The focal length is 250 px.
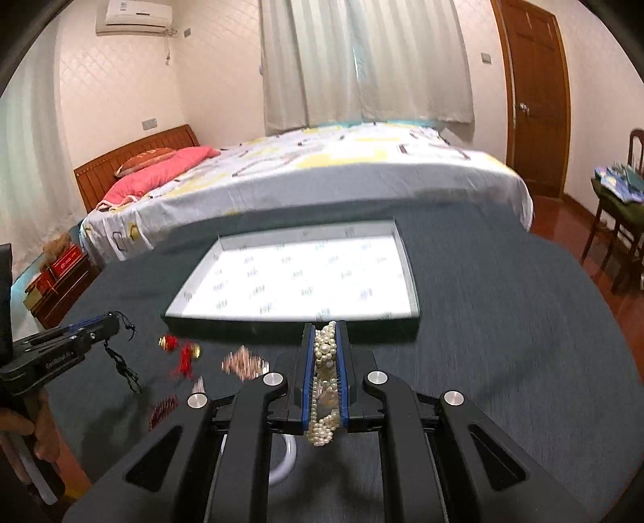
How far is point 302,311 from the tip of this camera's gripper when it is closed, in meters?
0.17

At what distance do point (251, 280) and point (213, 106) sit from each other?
2.27m

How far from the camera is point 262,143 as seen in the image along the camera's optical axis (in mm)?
1506

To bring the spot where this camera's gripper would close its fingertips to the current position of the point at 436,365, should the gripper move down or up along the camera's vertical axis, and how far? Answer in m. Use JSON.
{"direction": "down", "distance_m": 0.058}

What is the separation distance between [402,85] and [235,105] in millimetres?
1423

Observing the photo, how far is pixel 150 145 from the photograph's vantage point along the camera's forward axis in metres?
1.47

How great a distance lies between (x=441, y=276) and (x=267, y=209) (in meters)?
0.48

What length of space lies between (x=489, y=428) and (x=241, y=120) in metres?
2.40

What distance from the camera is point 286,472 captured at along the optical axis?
0.15 meters

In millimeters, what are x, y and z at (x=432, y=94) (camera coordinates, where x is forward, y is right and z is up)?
(1368, 798, 1309)

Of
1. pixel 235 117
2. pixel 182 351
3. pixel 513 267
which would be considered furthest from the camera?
pixel 235 117

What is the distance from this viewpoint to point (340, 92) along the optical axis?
4.968 ft

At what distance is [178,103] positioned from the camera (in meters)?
1.69

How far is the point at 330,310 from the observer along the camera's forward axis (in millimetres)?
296

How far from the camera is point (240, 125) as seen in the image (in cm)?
185.9

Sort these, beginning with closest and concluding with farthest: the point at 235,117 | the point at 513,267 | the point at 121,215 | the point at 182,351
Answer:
the point at 182,351
the point at 513,267
the point at 121,215
the point at 235,117

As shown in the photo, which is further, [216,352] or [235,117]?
[235,117]

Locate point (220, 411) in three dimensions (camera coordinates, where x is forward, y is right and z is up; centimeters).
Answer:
(6.2, -3.2, -4.4)

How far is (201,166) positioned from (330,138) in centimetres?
77.6

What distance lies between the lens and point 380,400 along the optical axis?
0.07 meters

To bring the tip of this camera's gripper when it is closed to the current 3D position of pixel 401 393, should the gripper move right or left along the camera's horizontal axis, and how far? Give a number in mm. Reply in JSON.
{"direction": "right", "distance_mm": 22}

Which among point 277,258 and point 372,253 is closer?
point 372,253

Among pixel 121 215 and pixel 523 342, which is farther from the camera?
pixel 121 215

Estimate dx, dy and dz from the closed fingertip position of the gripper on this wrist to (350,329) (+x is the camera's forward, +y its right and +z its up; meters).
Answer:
(0.115, 0.024, -0.024)

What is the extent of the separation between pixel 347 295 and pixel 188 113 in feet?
8.43

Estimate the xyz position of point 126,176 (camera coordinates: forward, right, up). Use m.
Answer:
(1.111, -1.280, 0.603)

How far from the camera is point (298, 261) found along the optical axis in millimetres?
389
